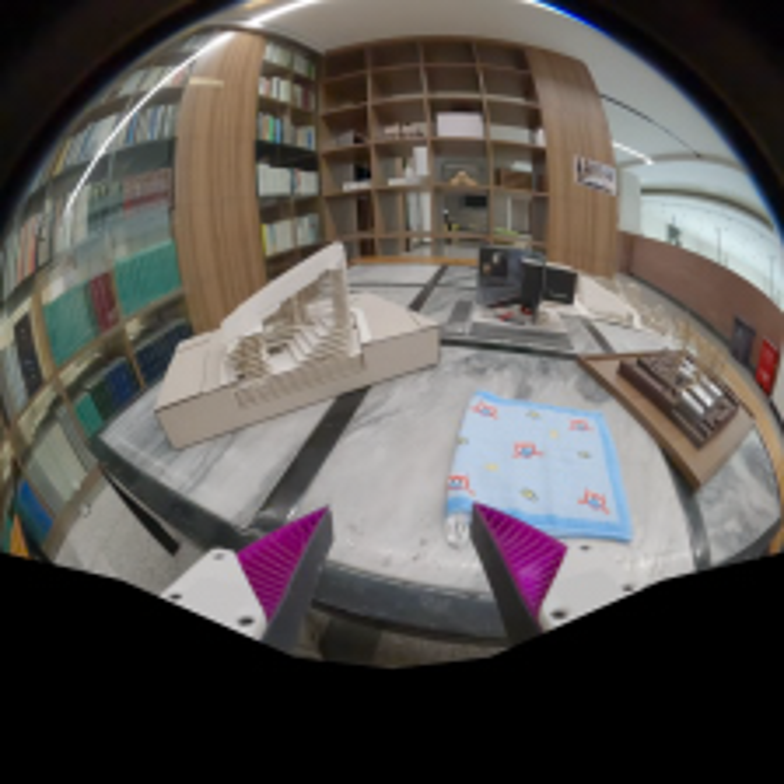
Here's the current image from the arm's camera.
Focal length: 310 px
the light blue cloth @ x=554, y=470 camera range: 36.0cm.
